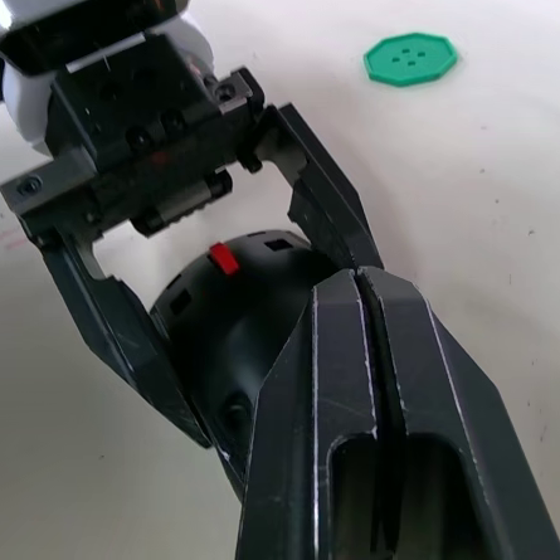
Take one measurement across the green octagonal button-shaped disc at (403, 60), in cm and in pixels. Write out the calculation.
Physical span ≈ 4.6 cm
Opposite edges: (367, 68), (453, 50)
Apparent span = √((453 - 367)² + (68 - 50)²) = 88 px
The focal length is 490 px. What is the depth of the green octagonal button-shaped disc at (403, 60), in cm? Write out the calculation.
Depth = focal length × physical span / apparent span = 490 × 4.6 / 88 = 25.6 cm
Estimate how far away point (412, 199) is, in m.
0.195
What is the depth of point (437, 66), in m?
0.248
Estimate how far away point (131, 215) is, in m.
0.158
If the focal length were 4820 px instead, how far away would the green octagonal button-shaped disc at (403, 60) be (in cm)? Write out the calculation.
Depth = focal length × physical span / apparent span = 4820 × 4.6 / 88 = 252.0 cm
